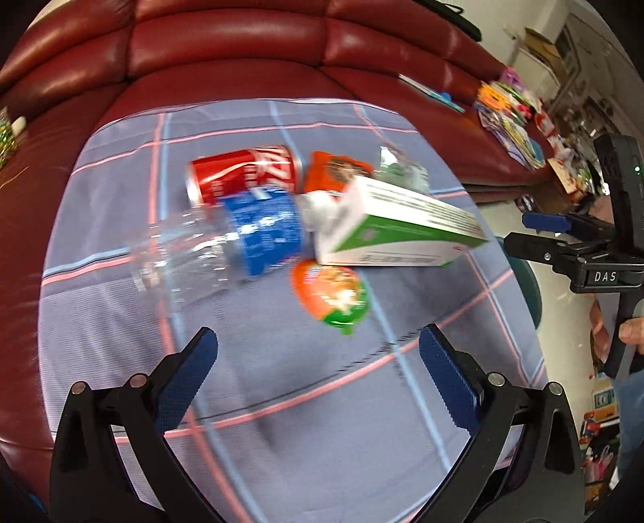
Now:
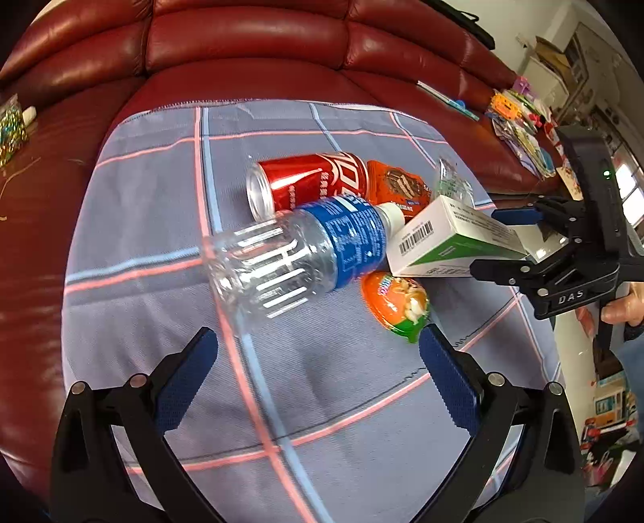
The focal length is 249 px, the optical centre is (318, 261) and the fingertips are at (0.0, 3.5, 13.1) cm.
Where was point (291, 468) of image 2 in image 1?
[214, 449]
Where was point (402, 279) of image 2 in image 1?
[332, 268]
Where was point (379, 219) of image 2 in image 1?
[295, 206]
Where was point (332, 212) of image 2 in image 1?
[244, 201]
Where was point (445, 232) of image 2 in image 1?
[359, 214]
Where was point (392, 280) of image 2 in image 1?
[321, 268]
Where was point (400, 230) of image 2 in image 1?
[328, 216]
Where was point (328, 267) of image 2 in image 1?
[235, 254]
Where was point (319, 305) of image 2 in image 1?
[243, 293]
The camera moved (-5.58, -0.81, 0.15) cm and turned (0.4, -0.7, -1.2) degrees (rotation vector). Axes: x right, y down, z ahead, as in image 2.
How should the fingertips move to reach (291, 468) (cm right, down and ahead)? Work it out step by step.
In image 1: (214, 449)
Lens distortion: too large to triangulate
Depth by eye ~ 12.4 cm
Right of the camera ~ -1.9 cm
Down from the camera ~ 14.1 cm
Offset = (right, down, depth) - fingertips = (-1.9, 14.1, 12.4) - (0.0, 3.5, 13.1) = (-1.9, 10.6, -0.7) cm
Between the fingers? no
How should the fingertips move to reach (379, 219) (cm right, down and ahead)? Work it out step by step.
In image 1: (295, 206)
Lens distortion: small
Corrected for the turn = (295, 206) rotated by (-0.4, 0.7, 1.2) degrees = (299, 207)
Disparity in x = 299 - 379 = -80 px
Pixels from centre = 299 - 318 = -19 px
Depth = (focal length * move right - pixels from centre * move ahead) / disparity = (249 * (-5.58) - (-19) * 0.15) / (-80) = (-1389.42 - (-2.85)) / (-80) = -1386.57 / (-80) = 17.3 cm
Right of the camera ~ 4.4 cm
Down from the camera ~ -3.0 cm
Offset = (right, down, depth) - fingertips = (4.4, -3.0, 17.3) - (0.0, 3.5, 13.1) = (4.4, -6.5, 4.2) cm
Between the fingers? no
